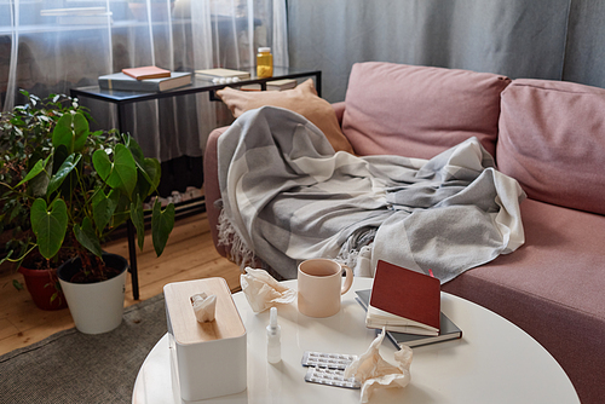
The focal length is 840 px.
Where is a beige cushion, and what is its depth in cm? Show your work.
Pixel: (294, 104)
Edge pixels: (217, 91), (352, 148)
Size in the image = √((352 − 217)² + (148 − 91)²) = 147 px
Actual size ≈ 49.8 cm
Depth = focal length × actual size / size in the image = 840 × 49.8 / 147 = 284.6 cm
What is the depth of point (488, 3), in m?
3.04
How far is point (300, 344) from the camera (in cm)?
176.9
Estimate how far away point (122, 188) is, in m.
2.37
